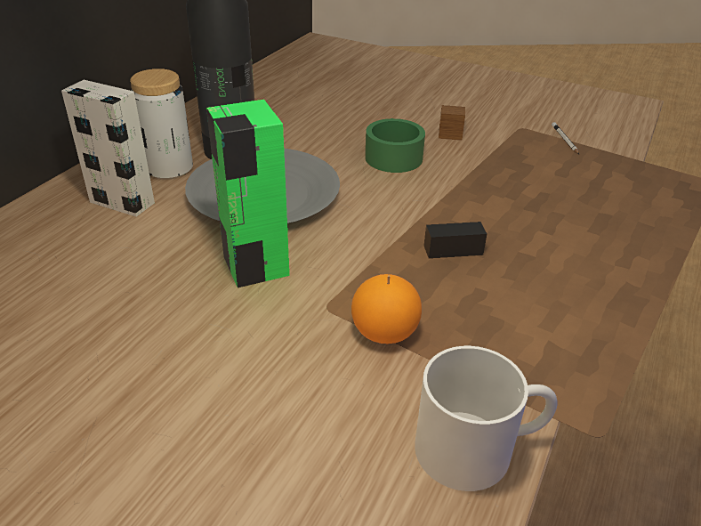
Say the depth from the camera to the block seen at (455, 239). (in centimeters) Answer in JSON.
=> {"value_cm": 84.8}
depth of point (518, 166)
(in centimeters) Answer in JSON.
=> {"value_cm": 106.3}
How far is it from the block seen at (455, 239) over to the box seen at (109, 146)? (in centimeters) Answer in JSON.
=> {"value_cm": 46.7}
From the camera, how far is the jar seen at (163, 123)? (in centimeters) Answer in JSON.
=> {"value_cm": 94.8}
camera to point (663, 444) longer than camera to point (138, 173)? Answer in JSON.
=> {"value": true}
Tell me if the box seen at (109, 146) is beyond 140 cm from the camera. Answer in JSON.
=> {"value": false}
